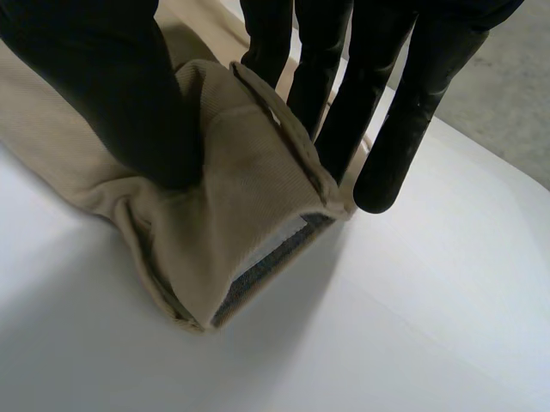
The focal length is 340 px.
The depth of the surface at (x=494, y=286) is 24.2 cm.
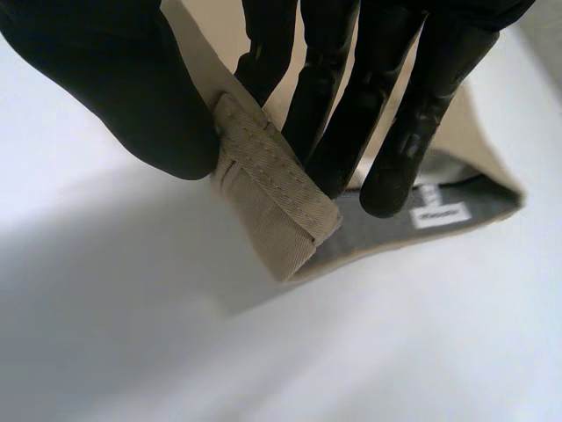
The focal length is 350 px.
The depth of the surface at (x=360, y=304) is 24.9 cm.
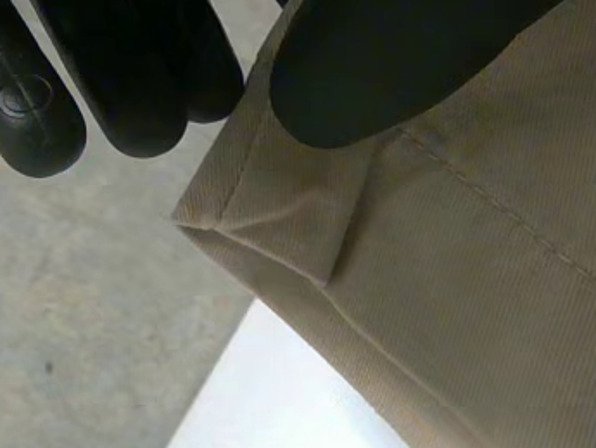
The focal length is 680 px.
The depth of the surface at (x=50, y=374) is 46.4 cm.
